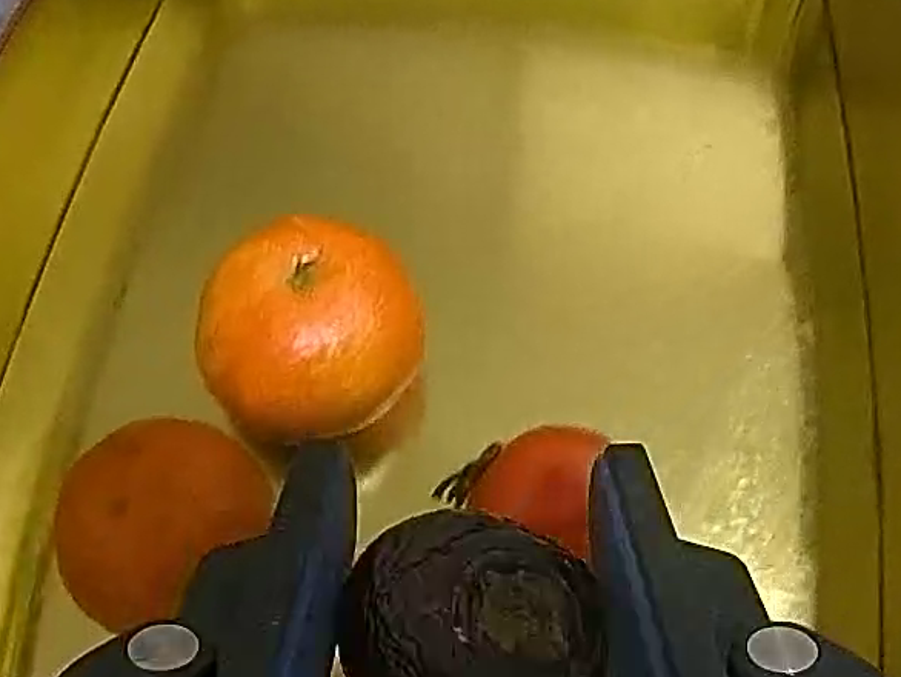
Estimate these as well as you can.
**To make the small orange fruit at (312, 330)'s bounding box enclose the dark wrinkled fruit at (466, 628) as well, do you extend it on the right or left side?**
right

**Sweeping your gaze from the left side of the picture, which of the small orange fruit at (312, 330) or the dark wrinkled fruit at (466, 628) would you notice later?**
the dark wrinkled fruit

